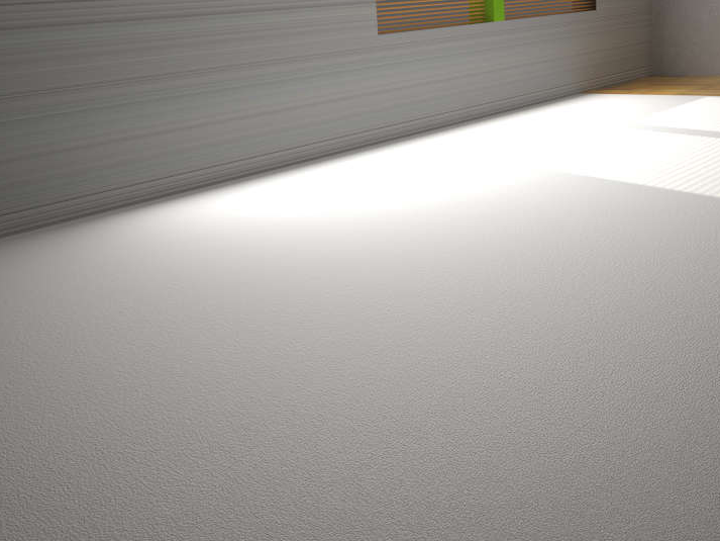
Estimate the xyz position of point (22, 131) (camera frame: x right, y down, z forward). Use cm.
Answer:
(-144, -59, 381)

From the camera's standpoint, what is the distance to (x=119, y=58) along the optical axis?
4090 millimetres

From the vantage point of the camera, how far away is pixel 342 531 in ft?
5.15

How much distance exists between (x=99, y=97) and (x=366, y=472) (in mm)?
2849

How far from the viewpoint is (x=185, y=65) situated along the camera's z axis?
436 centimetres

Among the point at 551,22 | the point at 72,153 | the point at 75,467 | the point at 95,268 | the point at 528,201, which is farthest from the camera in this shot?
the point at 551,22

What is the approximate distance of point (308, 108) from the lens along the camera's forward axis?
16.5ft

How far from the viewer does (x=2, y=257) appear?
3510 mm

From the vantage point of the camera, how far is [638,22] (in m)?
7.90

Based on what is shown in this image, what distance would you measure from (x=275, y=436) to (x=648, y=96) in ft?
18.7

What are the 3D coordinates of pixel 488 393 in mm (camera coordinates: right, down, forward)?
(288, 274, 2029)

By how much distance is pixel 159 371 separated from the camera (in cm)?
230

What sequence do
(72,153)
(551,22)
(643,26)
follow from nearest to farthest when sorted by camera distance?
(72,153)
(551,22)
(643,26)

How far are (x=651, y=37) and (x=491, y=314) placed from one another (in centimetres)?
653

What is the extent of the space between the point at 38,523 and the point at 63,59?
2.71m

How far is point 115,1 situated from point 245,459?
286 centimetres

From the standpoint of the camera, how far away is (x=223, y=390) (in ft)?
7.08

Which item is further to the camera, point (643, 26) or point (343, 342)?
point (643, 26)

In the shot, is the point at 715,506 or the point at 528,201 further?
the point at 528,201

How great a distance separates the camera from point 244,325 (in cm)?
257

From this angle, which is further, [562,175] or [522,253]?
[562,175]

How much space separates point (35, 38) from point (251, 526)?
2868mm

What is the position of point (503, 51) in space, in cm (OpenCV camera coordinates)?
(105, -160, 638)
